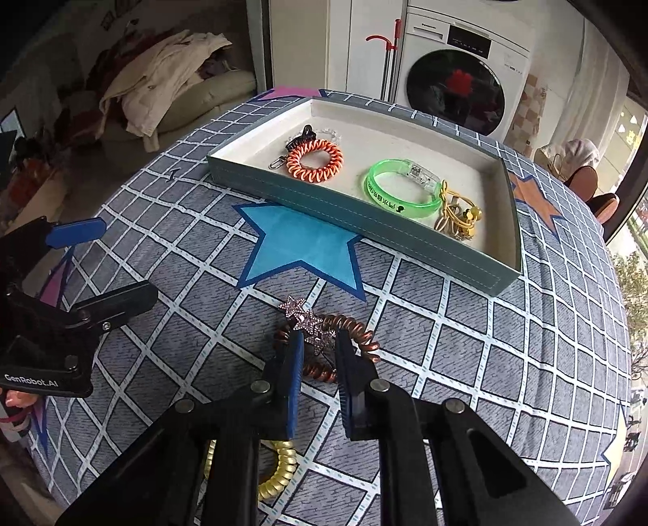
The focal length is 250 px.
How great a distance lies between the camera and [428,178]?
0.708 feet

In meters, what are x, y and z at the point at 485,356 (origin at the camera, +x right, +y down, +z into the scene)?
(0.119, 0.057, 0.140)

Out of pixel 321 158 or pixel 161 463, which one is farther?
pixel 321 158

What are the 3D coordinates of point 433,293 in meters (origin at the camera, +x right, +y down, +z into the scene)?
(0.084, 0.012, 0.166)

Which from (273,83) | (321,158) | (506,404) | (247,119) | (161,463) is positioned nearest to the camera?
(161,463)

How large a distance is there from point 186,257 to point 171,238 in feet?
0.104

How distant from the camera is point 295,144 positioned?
0.781ft

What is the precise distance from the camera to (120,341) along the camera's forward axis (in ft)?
0.465

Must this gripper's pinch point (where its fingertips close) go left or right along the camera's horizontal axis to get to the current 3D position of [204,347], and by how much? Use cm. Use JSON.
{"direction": "left", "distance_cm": 7.4}

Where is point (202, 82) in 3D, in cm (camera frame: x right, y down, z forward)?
(-49.7, -84.2, 74.8)

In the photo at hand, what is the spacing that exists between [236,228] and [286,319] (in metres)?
0.094

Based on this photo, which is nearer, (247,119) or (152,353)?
(152,353)

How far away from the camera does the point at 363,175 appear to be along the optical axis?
0.778 feet

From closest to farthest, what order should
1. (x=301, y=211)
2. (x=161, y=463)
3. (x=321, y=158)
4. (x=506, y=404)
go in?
(x=161, y=463), (x=506, y=404), (x=301, y=211), (x=321, y=158)

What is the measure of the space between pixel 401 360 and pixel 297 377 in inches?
3.18

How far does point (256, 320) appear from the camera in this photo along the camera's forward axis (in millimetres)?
157

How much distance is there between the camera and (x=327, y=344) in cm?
13.8

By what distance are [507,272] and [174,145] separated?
0.441 metres

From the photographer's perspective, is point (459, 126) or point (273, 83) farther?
point (273, 83)

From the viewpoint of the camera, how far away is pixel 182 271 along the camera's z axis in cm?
17.7

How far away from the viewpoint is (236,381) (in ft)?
0.442

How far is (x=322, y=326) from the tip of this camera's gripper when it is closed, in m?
0.018

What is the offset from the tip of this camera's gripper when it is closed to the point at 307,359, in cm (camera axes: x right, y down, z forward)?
(-0.7, 1.1, 0.9)

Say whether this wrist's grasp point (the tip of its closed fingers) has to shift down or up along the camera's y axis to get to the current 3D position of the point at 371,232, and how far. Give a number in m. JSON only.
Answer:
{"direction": "up", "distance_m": 0.070}

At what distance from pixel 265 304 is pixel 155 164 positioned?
0.944ft

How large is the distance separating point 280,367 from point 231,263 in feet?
0.362

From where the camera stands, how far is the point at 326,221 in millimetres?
204
